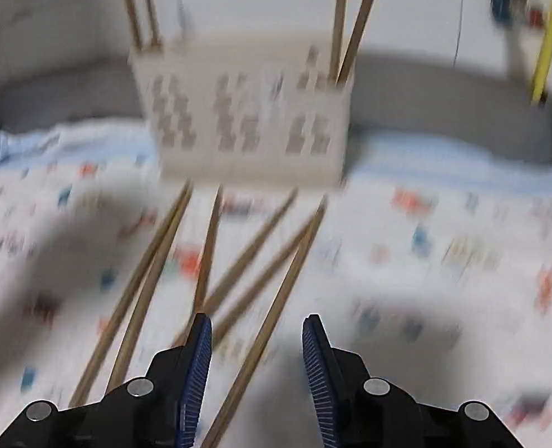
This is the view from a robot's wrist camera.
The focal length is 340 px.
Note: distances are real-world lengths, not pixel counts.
The direct distance between the point at (69, 272) and the point at (537, 313) works out to 404 millimetres.
The point at (69, 272) has a depth from the camera of 261 millimetres.
The point at (43, 103) lies at roughly 407 millimetres from the camera.
As far as I can tell, the point at (295, 380) is 195 millimetres from the camera.
The point at (348, 259) lies at roughly 267 millimetres from the camera.
The camera sees the point at (509, 23) at a depth of 282 millimetres.
